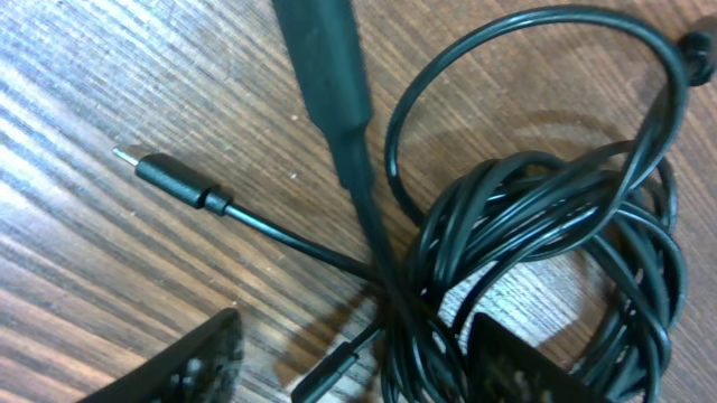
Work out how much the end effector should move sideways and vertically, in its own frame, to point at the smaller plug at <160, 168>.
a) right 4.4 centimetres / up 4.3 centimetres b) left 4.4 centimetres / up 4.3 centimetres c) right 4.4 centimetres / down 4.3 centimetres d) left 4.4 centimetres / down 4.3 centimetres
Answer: b
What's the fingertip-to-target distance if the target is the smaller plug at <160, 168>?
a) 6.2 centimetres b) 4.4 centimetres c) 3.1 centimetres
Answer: a
